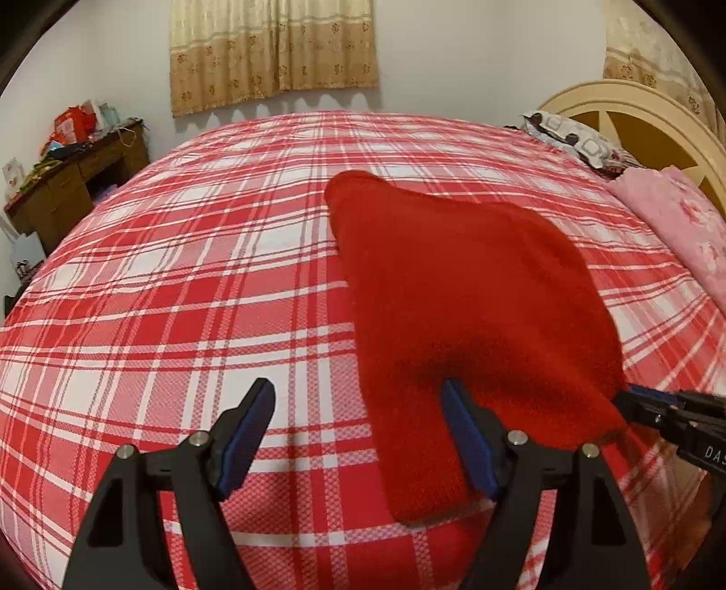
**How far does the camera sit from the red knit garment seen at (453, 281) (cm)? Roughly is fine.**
around 15 centimeters

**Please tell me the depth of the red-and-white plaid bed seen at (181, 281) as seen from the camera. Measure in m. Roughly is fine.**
around 0.21 meters

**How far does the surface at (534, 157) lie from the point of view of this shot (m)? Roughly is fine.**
around 0.59 meters

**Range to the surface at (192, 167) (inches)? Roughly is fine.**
around 19 inches

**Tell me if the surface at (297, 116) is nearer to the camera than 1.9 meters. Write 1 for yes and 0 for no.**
1

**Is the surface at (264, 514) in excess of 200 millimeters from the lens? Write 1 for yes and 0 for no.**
0

